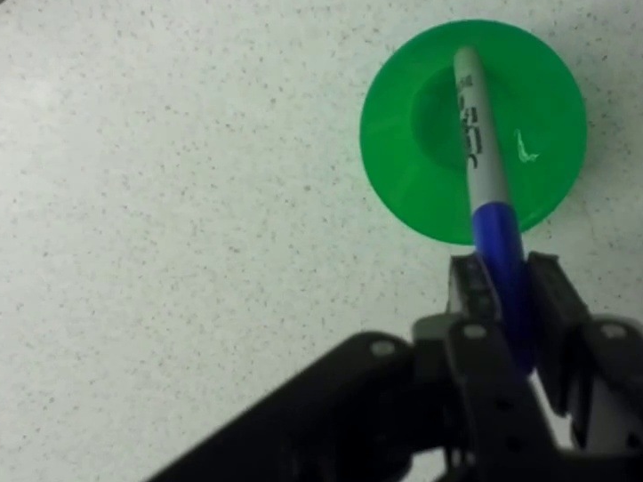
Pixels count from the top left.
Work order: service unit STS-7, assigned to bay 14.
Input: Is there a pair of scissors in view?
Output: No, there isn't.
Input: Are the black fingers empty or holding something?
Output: Holding something
Input: Compute the depth of point (640, 4) in camera coordinates. Roughly is fine.
Output: About 27 cm.
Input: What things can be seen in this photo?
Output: A grey and blue marker, a round green dish-like object, a black gripper and a pale speckled surface.
Input: What's the depth of the marker at pixel (487, 174) in this frame? Roughly is fine.
Output: About 18 cm.
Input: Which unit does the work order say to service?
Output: STS-7
